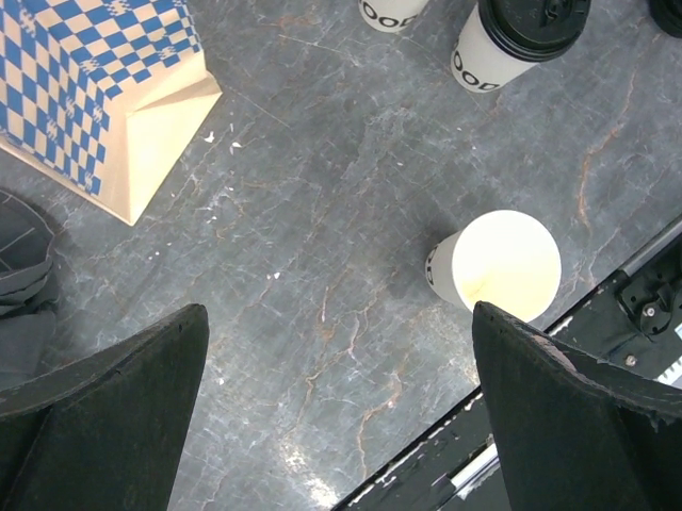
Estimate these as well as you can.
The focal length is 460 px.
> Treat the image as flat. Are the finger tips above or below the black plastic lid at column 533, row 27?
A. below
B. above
A
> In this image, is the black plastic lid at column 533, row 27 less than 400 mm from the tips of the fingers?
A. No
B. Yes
B
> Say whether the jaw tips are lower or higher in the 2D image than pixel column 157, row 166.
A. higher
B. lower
B
